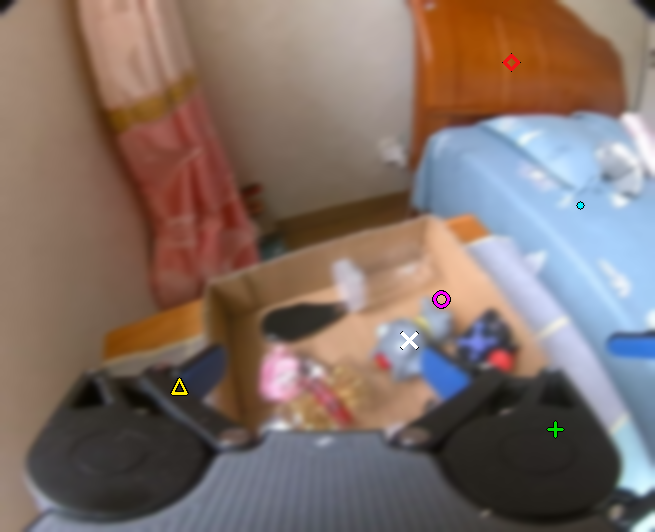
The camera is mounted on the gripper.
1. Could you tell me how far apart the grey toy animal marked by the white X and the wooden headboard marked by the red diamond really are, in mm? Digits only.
1186
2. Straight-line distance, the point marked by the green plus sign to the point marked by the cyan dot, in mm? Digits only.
869
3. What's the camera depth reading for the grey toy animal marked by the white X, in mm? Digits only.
235
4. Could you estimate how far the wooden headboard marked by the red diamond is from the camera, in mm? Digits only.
767
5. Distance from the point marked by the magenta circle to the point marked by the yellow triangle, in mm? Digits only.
290
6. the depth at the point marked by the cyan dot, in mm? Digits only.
596
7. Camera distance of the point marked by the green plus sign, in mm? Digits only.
50
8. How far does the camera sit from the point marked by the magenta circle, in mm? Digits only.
314
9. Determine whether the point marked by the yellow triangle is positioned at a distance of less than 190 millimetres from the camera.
Yep
